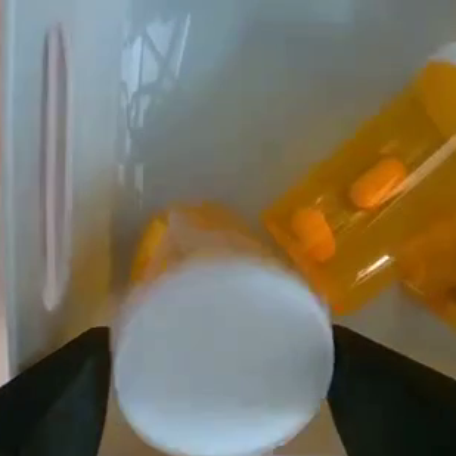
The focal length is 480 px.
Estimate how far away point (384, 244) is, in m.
0.118
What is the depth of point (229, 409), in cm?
9.1
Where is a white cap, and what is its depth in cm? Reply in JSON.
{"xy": [223, 357], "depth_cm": 8.8}
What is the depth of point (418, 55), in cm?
14.1
